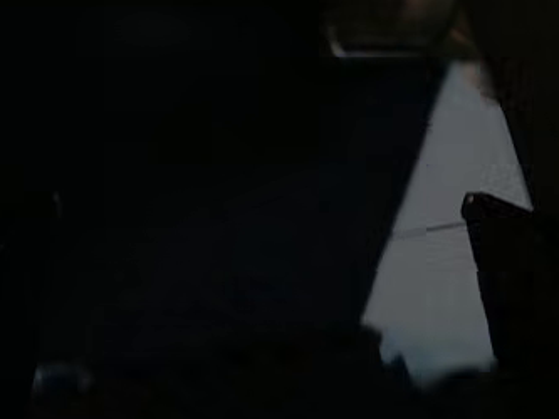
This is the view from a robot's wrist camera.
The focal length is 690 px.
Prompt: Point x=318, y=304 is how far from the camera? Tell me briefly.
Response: Depth: 459 mm.

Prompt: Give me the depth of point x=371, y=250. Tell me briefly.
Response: It's 454 mm away.

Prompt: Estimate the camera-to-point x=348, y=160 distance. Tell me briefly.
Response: I'd say 426 mm.

